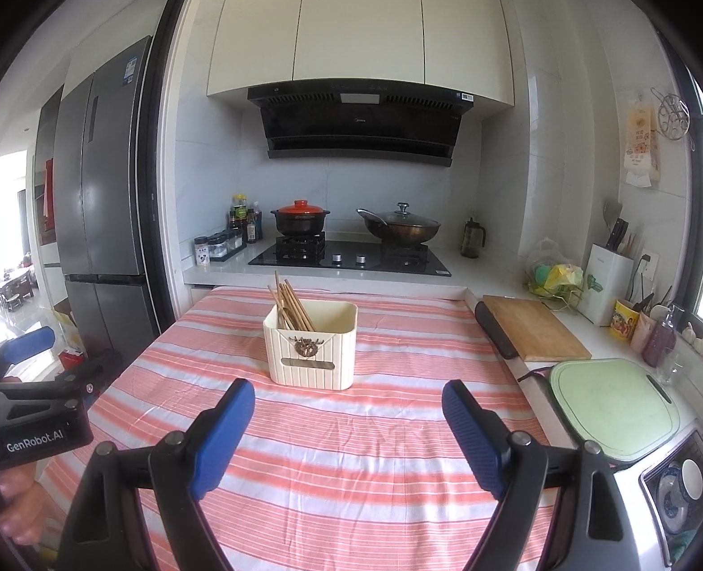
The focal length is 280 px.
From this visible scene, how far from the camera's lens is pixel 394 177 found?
1293 millimetres

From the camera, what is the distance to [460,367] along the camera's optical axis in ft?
1.80

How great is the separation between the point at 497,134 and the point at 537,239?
1.737 ft

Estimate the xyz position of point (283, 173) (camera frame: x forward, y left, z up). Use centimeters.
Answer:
(131.2, 34.7, 58.3)

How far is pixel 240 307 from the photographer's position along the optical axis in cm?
76.1

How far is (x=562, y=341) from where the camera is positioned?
50.7cm

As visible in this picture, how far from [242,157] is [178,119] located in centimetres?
57.3

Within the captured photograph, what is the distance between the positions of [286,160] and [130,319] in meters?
1.08

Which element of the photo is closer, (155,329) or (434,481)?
(434,481)

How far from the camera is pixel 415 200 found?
1325 millimetres

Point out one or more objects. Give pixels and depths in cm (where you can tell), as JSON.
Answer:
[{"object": "cream ribbed utensil holder", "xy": [312, 351], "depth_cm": 45.0}, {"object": "wooden cutting board", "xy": [531, 331], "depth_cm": 55.3}, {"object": "lidded wok", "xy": [399, 228], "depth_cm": 98.9}, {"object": "pink-and-white striped tablecloth", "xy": [352, 443], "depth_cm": 37.0}, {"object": "green board", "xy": [616, 407]}, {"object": "red-lidded pot", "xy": [300, 216], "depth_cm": 105.5}]

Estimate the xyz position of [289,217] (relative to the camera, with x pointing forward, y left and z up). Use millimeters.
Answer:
(1056, 246, 271)

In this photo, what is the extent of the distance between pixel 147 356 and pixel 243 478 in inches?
16.19

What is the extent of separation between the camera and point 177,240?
2.795 ft

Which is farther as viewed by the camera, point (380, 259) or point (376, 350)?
point (380, 259)

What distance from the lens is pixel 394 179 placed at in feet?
4.26

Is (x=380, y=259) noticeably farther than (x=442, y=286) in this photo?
Yes

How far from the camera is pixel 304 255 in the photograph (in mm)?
1095
